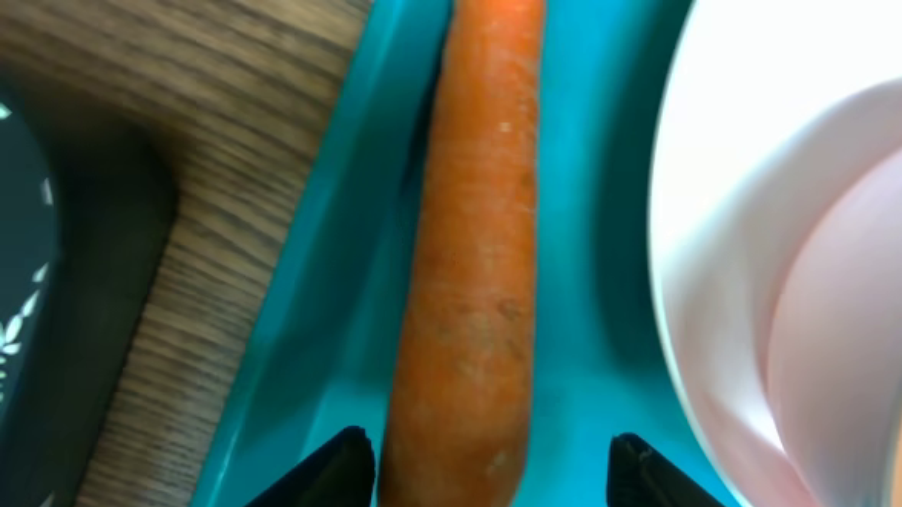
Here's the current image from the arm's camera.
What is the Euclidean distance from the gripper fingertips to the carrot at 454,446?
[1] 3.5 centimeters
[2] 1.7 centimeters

[2] 1.7 centimeters

